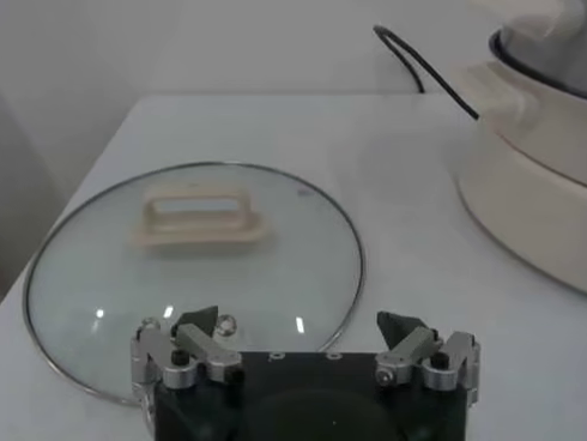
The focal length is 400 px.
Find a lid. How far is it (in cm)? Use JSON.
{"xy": [221, 235], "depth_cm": 32.0}
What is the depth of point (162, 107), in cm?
58.6
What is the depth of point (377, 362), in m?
0.149
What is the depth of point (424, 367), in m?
0.149
